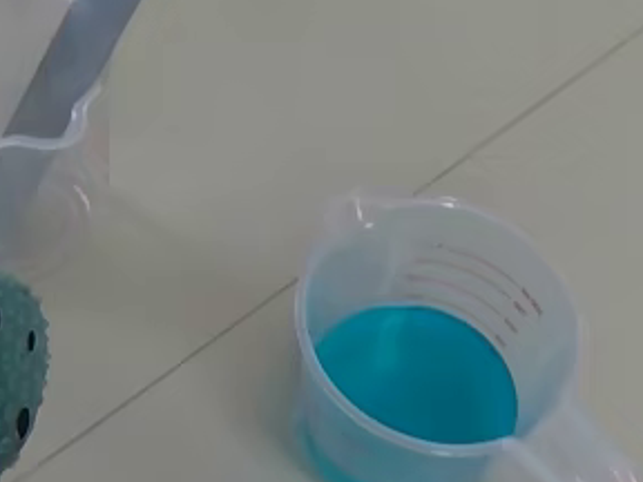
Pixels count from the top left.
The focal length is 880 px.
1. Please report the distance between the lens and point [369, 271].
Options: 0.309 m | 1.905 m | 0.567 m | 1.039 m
0.309 m
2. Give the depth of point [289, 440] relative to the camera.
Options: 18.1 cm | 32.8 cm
32.8 cm
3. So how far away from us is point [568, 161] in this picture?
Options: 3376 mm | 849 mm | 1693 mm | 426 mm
426 mm
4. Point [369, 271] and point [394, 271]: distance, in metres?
0.010 m
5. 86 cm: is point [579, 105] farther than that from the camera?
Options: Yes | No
No
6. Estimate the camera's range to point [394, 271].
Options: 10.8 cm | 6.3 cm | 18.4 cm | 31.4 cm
31.4 cm
